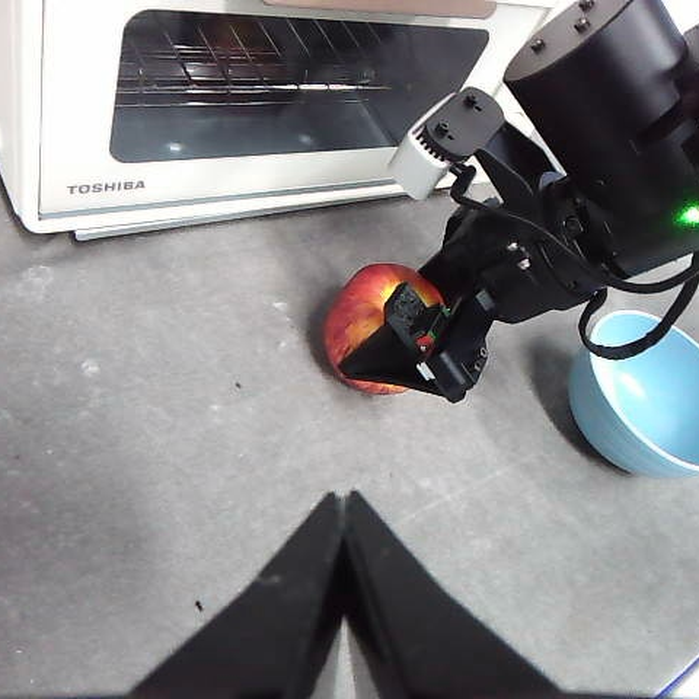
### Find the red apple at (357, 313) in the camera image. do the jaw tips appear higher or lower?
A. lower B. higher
A

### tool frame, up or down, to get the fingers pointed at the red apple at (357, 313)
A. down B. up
A

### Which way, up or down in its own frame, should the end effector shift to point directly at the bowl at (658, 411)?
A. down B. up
A

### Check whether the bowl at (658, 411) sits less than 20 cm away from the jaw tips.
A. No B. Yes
A

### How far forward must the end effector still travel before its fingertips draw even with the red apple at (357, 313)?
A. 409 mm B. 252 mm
B

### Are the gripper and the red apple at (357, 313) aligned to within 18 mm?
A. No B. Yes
A

